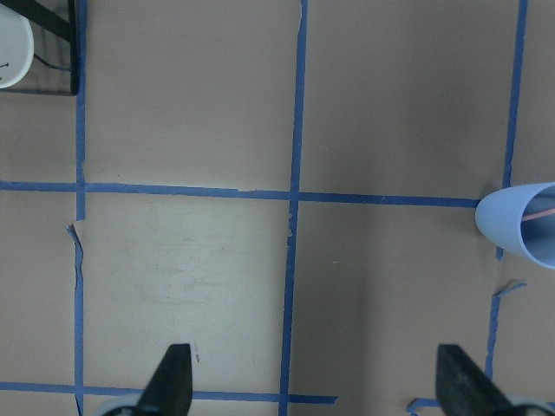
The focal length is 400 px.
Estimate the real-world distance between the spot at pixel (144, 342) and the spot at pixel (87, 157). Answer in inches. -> 8.7
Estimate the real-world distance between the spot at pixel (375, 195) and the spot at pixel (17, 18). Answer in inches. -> 15.0
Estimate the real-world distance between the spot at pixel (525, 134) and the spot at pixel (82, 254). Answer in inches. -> 20.5
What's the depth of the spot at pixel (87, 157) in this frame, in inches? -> 17.7
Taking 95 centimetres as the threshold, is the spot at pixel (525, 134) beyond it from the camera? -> No
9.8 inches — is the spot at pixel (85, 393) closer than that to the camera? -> No
